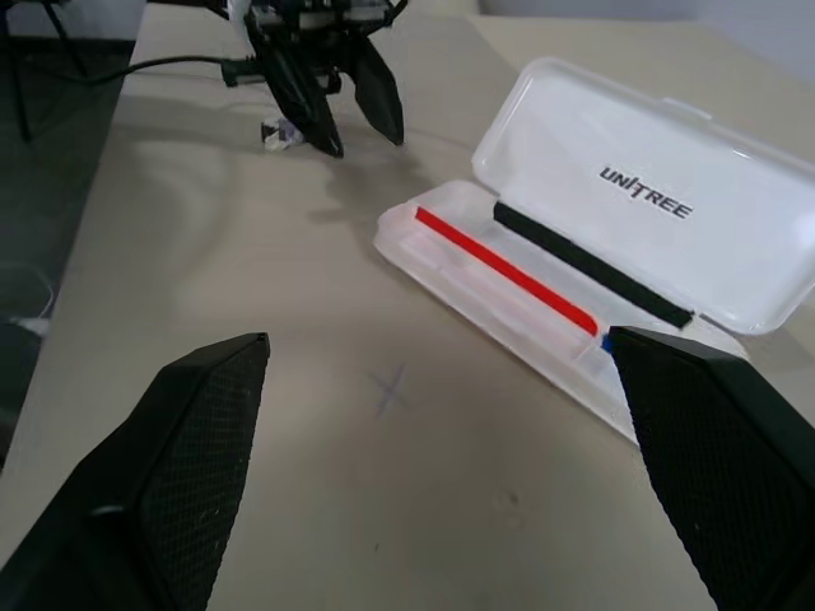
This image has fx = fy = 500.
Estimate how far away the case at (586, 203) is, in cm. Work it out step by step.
Actual size ≈ 18.4 cm
Endpoints: (489, 131), (761, 333)
Size in the image = √((761 − 489)² + (333 − 131)²) = 339 px
Distance from the camera = focal length × actual size ÷ size in the image = 500 × 18.4 ÷ 339 = 27.1 cm
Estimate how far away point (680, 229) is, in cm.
26.4
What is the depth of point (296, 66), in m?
0.280
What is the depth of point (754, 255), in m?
0.247
